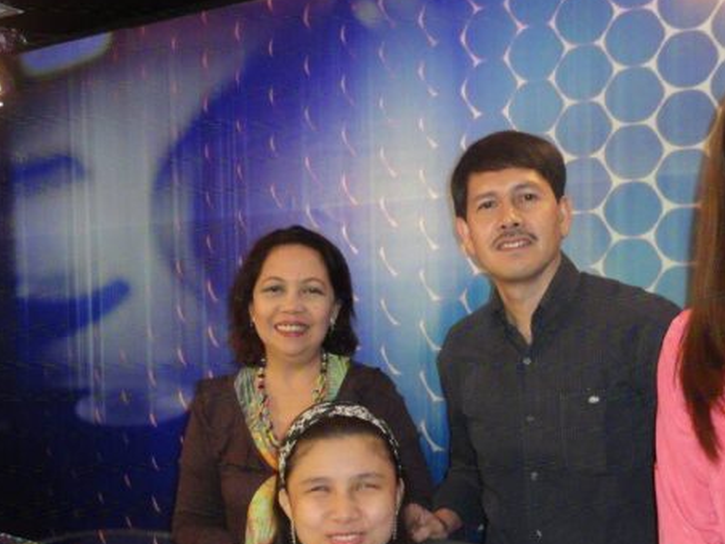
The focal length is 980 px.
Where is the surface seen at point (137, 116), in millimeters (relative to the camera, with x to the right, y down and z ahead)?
(-818, -558, 3760)

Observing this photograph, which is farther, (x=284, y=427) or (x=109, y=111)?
(x=109, y=111)

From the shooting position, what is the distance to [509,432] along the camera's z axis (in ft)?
6.75

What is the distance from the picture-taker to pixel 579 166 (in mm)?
2792

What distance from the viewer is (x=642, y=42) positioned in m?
2.71

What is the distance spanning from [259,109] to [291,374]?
1.23 m

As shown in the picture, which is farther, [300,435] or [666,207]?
[666,207]

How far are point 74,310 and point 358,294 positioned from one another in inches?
51.7

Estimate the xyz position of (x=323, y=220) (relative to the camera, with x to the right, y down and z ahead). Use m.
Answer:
(-0.13, -0.16, 3.31)

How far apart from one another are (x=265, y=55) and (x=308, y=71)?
0.62 feet

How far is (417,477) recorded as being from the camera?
7.53 ft

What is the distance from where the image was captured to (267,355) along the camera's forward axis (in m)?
2.62

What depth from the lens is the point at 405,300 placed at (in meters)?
3.12

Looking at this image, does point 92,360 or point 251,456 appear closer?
point 251,456

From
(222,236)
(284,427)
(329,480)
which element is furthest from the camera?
(222,236)

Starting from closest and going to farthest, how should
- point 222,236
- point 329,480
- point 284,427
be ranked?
point 329,480, point 284,427, point 222,236

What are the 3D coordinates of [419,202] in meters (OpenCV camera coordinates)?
(0.18, -0.21, 3.10)

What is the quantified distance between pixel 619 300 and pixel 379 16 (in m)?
1.52

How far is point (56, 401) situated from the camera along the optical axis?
3970 millimetres

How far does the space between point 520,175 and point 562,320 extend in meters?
0.31

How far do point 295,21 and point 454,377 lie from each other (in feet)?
5.25

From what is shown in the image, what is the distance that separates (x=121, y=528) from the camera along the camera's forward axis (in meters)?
3.73

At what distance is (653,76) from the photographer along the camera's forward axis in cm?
269
